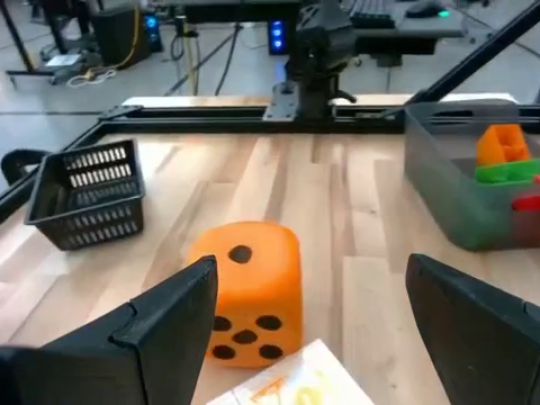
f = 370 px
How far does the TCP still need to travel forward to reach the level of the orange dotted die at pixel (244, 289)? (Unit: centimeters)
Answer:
10 centimeters
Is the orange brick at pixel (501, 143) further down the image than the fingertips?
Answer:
No
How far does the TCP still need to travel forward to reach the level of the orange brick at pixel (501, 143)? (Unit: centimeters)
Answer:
33 centimeters
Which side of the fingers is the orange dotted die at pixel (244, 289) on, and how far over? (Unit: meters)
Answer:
Left 0.03 meters
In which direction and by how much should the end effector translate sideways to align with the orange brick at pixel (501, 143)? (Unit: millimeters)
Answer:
Right 246 millimeters
